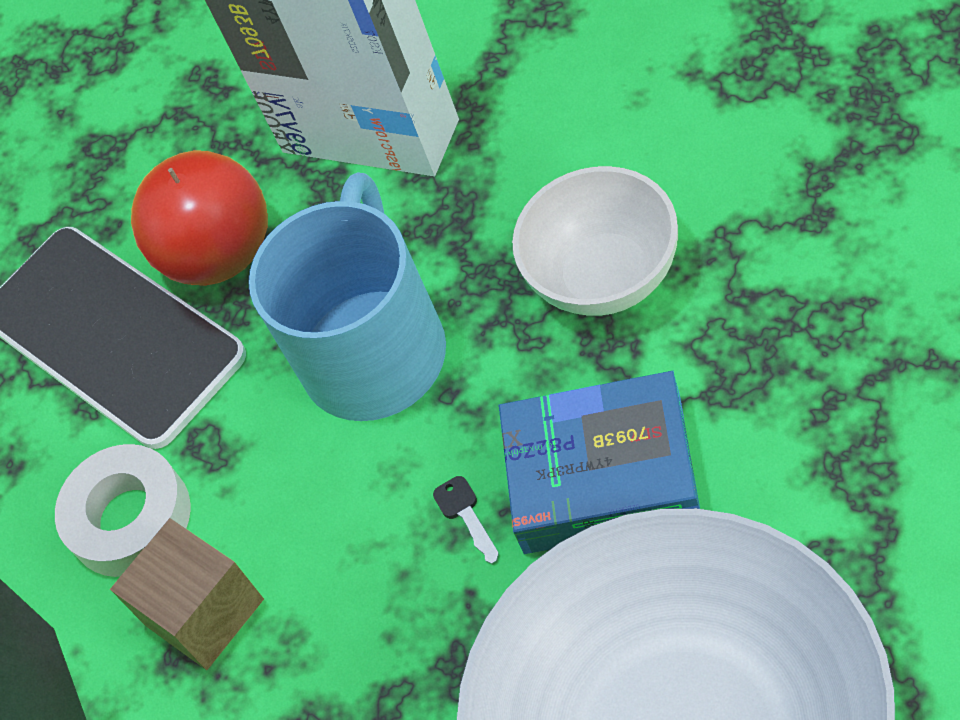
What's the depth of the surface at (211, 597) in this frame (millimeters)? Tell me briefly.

It's about 838 mm away.

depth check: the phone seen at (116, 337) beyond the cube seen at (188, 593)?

yes

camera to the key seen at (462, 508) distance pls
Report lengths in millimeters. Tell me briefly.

I'd estimate 874 mm.

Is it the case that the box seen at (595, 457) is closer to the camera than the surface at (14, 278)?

yes

